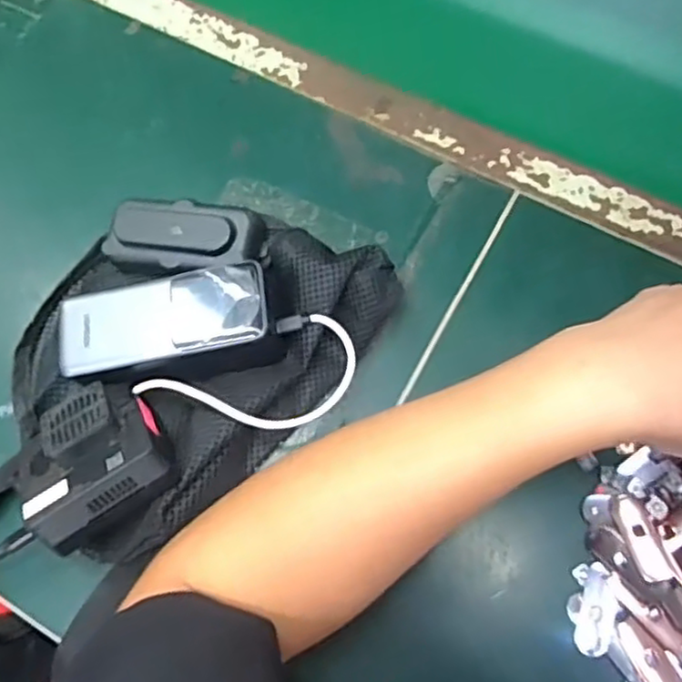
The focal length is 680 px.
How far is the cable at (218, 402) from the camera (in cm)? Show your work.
Endpoints: (136, 394), (318, 313)
Real size ≈ 12.1 cm
Size in pixels = √((318 − 136)² + (394 − 313)²) = 199 px
Distance from the camera = focal length × real size / size in pixels = 680 × 12.1 / 199 = 41.3 cm
